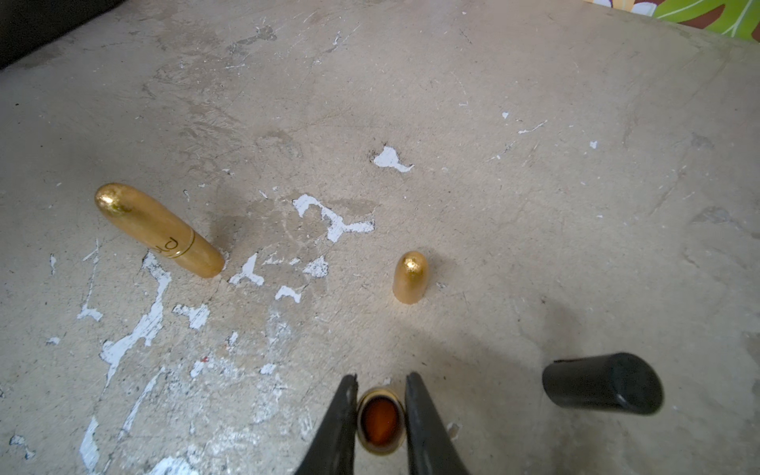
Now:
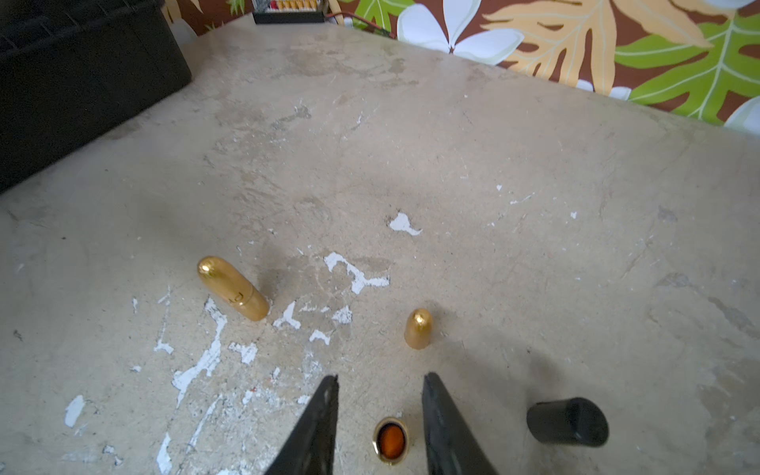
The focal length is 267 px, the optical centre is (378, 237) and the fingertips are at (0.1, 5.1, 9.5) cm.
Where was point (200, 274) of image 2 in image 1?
[101, 208]
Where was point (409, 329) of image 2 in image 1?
[398, 281]
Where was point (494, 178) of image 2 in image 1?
[499, 104]
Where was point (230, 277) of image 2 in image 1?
[155, 219]
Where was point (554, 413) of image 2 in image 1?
[588, 374]
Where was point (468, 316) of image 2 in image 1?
[469, 263]
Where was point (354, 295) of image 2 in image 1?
[330, 244]
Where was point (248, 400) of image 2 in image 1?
[198, 373]
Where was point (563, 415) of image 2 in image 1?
[602, 375]
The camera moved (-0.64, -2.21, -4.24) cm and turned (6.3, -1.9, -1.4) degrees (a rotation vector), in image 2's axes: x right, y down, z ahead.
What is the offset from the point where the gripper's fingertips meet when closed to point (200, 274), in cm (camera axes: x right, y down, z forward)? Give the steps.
Match in image 1: (101, 208)
Lens distortion: small
With the camera's turn undone = (101, 208) rotated by (-6.3, 1.9, 1.4) degrees = (121, 232)
Disparity in x = 121 - 200 = -79 px
Pixels from centre = 121 - 378 = -257 px
Depth = (focal length × move right - pixels from centre × move ahead) / disparity = (267 × (-0.64) - (-257) × (-4.24)) / (-79) = (-170.88 - 1089.68) / (-79) = -1260.56 / (-79) = 16.0 cm
Right of the camera = (x - centre x) × depth / focal length = (200 - 378) × 16.0 / 267 = -10.7 cm
Down from the camera = (y - centre y) × depth / focal length = (274 - 237) × 16.0 / 267 = 2.2 cm
Offset = (right, down, depth) - fingertips = (-10.7, 2.2, 16.0) - (0.1, 5.1, 9.5) = (-10.8, -2.9, 6.5) cm
If I closed now, would that point be between the fingertips? no
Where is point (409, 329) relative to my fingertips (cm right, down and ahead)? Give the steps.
Match in image 1: (398, 281)
Lens distortion: small, but non-square pixels can throw off triangulation
Estimated depth ≈ 18.4 cm
Right of the camera ≈ 2.1 cm
Down from the camera ≈ 6.0 cm
Offset = (right, down, depth) - fingertips = (2.1, 6.0, 18.4) - (0.1, 5.1, 9.5) = (2.0, 0.9, 8.9) cm
If I closed now, would that point be between the fingertips? no
